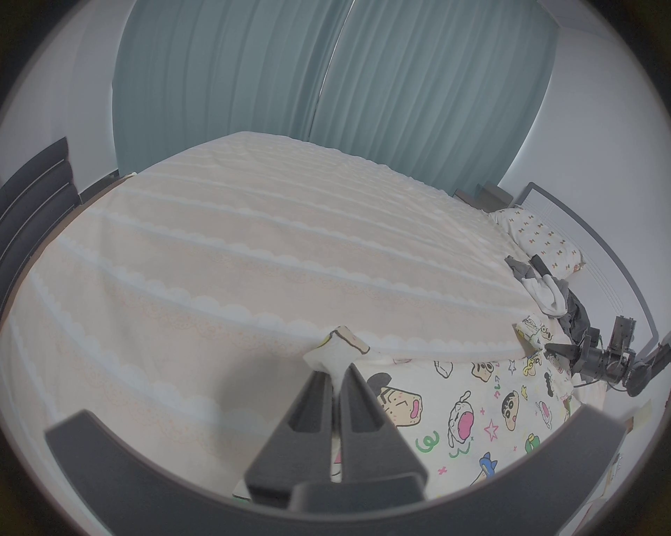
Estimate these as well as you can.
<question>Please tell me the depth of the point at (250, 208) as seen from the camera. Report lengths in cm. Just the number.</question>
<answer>25.3</answer>
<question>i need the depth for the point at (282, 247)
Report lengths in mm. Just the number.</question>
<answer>214</answer>
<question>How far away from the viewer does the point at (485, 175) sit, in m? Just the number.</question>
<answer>1.236</answer>
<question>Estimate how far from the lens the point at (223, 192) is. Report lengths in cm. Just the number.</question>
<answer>26.7</answer>
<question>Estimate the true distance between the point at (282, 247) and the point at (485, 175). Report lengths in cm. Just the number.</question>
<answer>196.2</answer>
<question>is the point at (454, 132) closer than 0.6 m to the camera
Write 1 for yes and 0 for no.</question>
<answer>0</answer>
